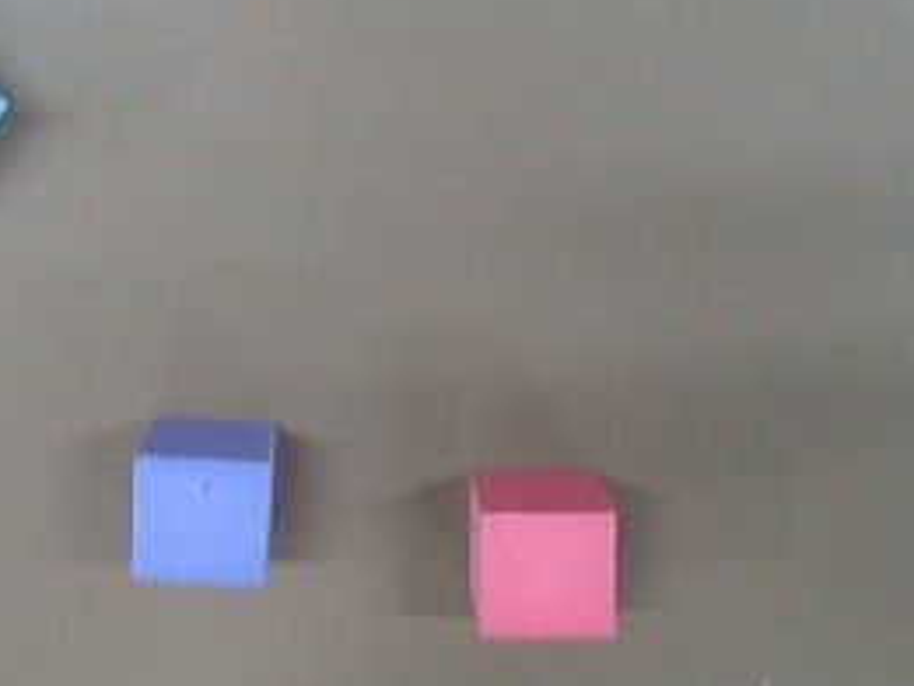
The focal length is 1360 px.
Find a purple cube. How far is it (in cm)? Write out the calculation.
Position in the image: (204, 481)
Opposite edges: (204, 418), (204, 582)
Apparent size = 582 − 418 = 164 px
True size ≈ 7.7 cm
Distance = focal length × true size / apparent size = 1360 × 7.7 / 164 = 63.9 cm
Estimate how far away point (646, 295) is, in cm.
64.0
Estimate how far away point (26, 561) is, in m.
0.679
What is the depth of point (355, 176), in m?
0.635
